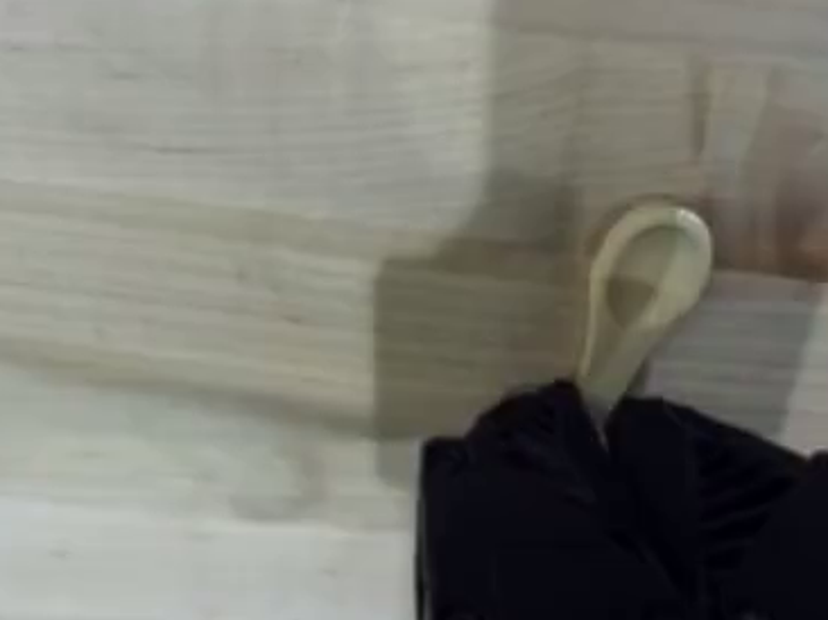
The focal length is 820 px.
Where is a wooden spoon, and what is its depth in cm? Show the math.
Position in the image: (636, 304)
Endpoints: (577, 367), (693, 211)
Apparent size = √((693 - 577)² + (367 - 211)²) = 194 px
Real size ≈ 4.7 cm
Depth = focal length · real size / apparent size = 820 · 4.7 / 194 = 19.9 cm
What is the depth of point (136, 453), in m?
0.214
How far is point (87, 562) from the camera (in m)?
0.234
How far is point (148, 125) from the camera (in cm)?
17.1
